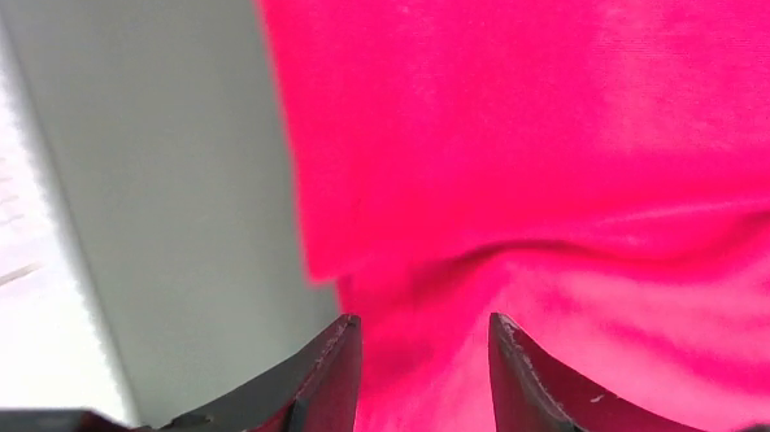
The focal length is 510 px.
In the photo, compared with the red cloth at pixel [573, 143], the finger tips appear lower.
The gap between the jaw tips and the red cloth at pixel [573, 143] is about 8 cm.
